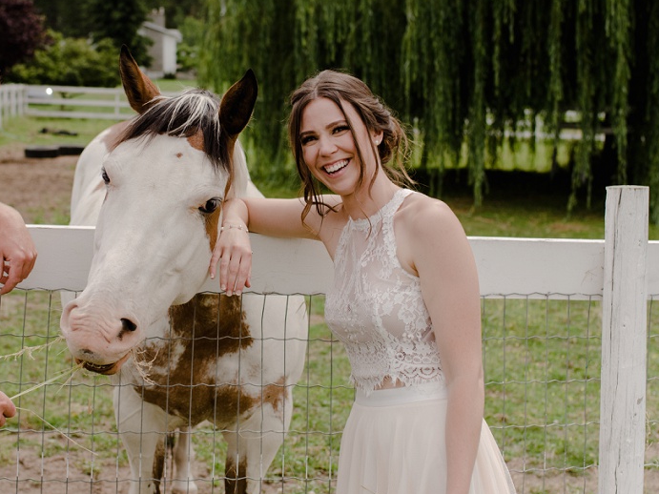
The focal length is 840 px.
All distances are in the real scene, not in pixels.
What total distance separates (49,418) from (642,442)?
3039mm

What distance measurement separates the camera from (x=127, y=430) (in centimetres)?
261

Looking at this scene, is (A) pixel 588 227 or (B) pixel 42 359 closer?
(B) pixel 42 359

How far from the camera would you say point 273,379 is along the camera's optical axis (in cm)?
262

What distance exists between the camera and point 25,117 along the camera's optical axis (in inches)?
952

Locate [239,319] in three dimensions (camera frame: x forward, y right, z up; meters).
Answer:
(2.45, -0.26, -0.21)

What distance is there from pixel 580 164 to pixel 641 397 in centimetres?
765

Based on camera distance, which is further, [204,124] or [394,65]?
[394,65]

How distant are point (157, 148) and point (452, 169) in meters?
11.7

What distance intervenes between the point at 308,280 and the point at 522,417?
277 cm

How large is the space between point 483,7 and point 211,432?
20.4ft

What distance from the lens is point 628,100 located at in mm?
9868

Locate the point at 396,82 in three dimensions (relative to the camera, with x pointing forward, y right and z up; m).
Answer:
(9.66, 0.76, 1.90)

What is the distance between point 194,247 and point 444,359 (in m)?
0.67

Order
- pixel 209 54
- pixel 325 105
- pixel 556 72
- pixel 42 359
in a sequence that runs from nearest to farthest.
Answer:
pixel 325 105, pixel 42 359, pixel 556 72, pixel 209 54

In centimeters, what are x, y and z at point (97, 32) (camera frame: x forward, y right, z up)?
(5351, -1529, 1413)

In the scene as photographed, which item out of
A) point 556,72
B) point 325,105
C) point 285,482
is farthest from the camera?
point 556,72

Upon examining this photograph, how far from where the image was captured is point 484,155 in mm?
10326

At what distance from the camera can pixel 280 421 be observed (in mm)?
2716

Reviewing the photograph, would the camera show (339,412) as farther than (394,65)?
No

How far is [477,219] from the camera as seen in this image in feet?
32.2

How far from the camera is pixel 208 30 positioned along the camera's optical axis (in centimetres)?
1092

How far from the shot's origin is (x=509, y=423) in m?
4.48
